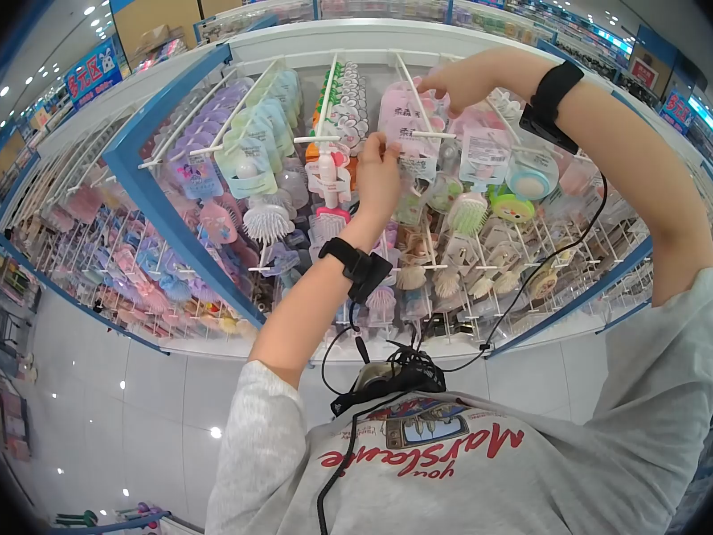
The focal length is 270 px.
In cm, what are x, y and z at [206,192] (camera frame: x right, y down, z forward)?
(-23.5, -11.5, 36.8)

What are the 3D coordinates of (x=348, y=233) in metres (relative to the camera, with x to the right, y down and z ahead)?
(-0.009, -0.040, 0.316)

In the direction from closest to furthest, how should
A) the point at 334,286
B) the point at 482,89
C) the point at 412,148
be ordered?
the point at 482,89
the point at 334,286
the point at 412,148

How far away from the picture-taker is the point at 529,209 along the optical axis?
1.272 ft

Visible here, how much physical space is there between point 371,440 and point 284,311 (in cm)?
16.8

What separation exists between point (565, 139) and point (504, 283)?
577 millimetres

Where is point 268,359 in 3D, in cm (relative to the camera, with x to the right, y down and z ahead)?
(-9.8, 10.2, 28.1)

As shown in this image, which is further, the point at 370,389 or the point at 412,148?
the point at 370,389

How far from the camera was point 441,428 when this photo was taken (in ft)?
0.773

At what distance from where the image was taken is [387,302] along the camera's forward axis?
2.254ft

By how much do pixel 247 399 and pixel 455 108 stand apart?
0.394 meters

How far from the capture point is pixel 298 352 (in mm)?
297

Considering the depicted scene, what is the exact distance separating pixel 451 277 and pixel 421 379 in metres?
0.266

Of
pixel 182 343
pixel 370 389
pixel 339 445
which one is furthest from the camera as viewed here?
pixel 182 343

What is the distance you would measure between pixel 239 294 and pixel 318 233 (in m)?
0.270

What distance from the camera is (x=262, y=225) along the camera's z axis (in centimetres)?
42.4

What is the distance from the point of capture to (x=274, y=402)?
24.4 centimetres

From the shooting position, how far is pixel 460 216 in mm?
439

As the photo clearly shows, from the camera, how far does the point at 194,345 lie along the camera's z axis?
1.342 m

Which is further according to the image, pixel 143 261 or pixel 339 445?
pixel 143 261

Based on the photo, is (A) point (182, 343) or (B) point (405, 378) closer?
(B) point (405, 378)

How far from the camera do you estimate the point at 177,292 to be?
0.679 metres

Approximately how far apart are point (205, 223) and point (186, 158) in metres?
0.129
